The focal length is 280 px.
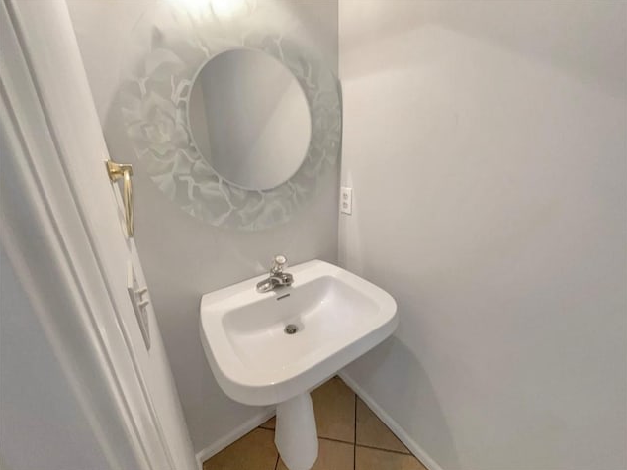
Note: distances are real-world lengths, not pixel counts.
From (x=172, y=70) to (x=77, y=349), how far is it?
798 mm

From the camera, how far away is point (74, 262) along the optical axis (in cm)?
24

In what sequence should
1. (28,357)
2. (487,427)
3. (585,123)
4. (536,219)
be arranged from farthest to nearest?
(487,427) → (536,219) → (585,123) → (28,357)

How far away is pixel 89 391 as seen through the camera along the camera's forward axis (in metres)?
0.26

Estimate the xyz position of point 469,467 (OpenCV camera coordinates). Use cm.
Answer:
(57, 85, 102)

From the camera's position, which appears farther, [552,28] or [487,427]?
[487,427]

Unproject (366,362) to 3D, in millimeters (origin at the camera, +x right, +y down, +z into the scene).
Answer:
(268, 645, 1402)

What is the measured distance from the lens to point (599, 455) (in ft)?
2.23

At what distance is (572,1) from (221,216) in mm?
1002

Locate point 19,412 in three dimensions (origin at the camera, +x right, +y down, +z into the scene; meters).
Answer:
(-0.24, 0.15, 0.23)

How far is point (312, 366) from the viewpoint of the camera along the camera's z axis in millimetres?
700

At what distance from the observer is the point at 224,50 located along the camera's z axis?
0.85 meters

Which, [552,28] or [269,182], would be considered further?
[269,182]

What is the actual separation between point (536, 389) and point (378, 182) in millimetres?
784

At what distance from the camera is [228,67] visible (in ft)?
2.86

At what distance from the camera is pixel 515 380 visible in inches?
31.8

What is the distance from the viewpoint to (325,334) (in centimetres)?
103

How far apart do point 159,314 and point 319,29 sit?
1150 millimetres

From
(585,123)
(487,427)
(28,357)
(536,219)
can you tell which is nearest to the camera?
(28,357)

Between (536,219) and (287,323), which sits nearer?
(536,219)

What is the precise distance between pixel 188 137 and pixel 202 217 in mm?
250

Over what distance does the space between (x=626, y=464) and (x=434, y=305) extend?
533 mm

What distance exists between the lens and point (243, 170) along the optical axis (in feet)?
3.17
